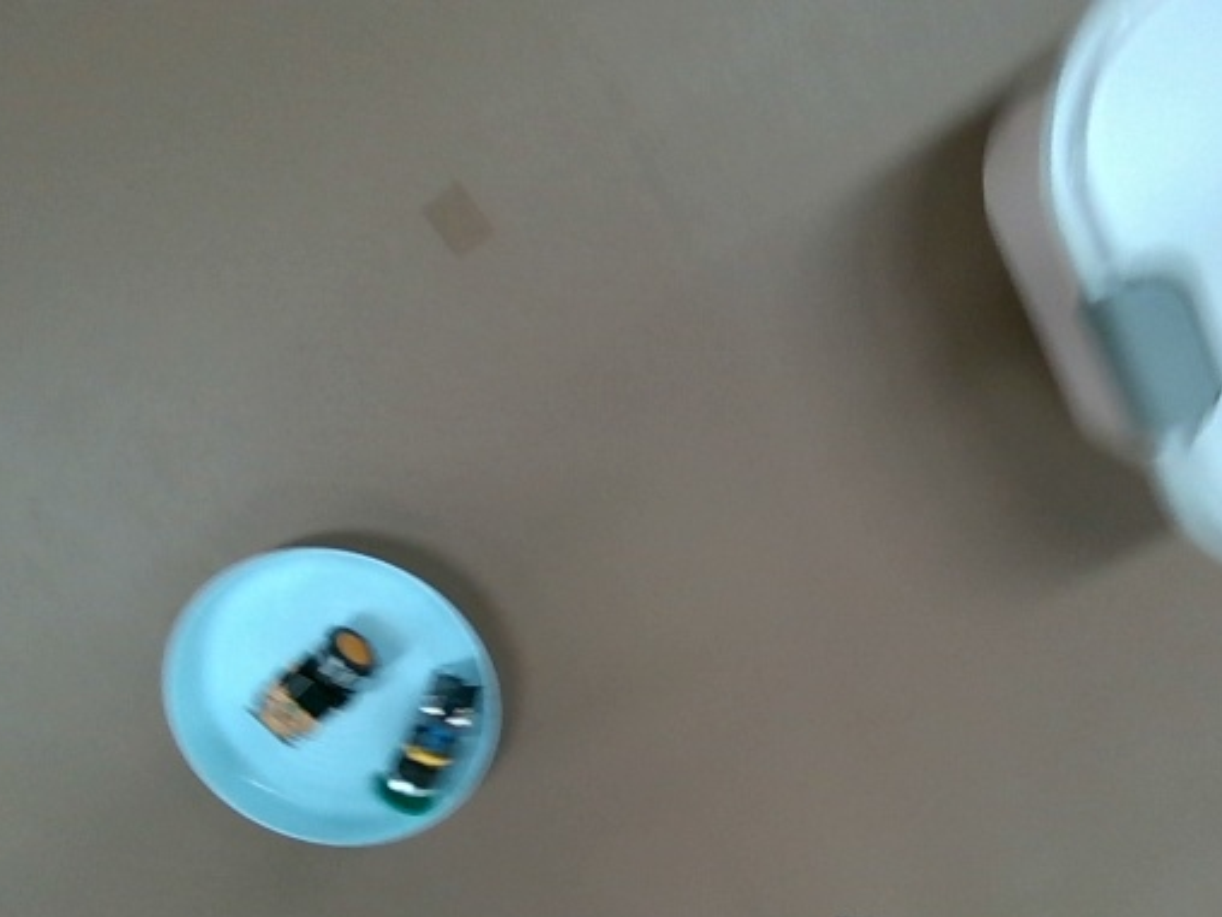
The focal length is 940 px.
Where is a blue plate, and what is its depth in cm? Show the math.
Pixel: (275, 602)
Opposite edges: (164, 696), (499, 696)
Size in pixels = 499 - 164 = 335 px
Real size: about 19.0 cm
Depth = focal length * real size / size in pixels = 940 * 19.0 / 335 = 53.3 cm
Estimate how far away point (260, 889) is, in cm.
58.5
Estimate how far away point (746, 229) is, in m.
0.468
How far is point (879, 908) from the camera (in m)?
0.599
